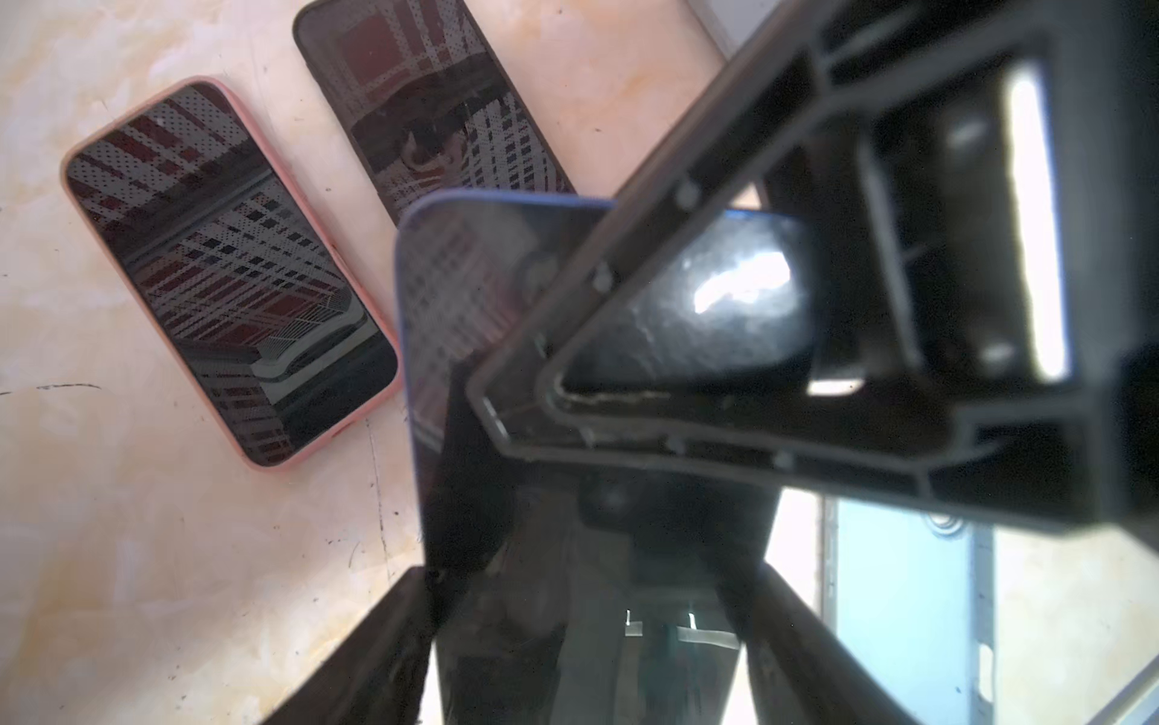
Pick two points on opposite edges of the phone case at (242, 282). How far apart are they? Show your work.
True size: about 15.0 cm
Opposite edges: (129, 111), (341, 430)
Size in pixels = sqrt((341 - 129)^2 + (430 - 111)^2) = 383 px
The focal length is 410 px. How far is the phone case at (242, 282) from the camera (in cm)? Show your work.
Depth = focal length * true size / size in pixels = 410 * 15.0 / 383 = 16.1 cm
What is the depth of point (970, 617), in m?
0.19
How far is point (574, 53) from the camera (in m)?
0.20
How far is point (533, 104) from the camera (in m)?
0.19
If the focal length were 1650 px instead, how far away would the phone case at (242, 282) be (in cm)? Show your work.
Depth = focal length * true size / size in pixels = 1650 * 15.0 / 383 = 64.6 cm
